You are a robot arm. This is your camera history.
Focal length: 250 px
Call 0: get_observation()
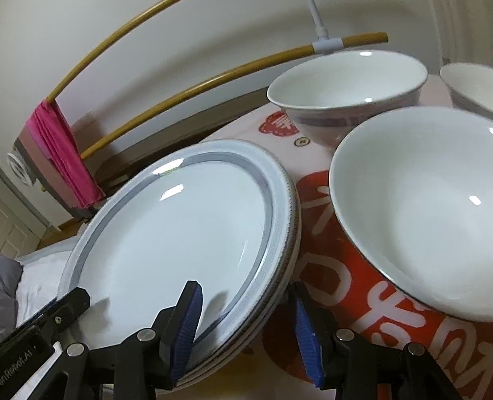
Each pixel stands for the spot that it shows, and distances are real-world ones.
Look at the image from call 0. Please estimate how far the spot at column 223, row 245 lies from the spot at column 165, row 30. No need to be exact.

140 cm

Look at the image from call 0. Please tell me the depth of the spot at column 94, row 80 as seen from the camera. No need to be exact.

125 cm

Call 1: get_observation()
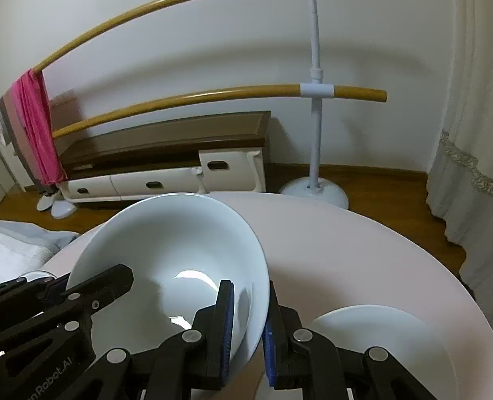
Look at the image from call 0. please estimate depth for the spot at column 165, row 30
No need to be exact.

107 cm

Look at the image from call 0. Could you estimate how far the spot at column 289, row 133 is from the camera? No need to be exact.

25 cm

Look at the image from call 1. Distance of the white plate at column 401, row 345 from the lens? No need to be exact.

10 cm

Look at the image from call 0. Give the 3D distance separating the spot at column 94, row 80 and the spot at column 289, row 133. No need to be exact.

161 cm

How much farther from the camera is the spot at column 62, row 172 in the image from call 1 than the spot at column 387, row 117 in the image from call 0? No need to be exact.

120 cm

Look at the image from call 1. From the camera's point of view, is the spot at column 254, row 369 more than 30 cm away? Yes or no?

no

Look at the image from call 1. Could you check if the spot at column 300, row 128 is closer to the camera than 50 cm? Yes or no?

no

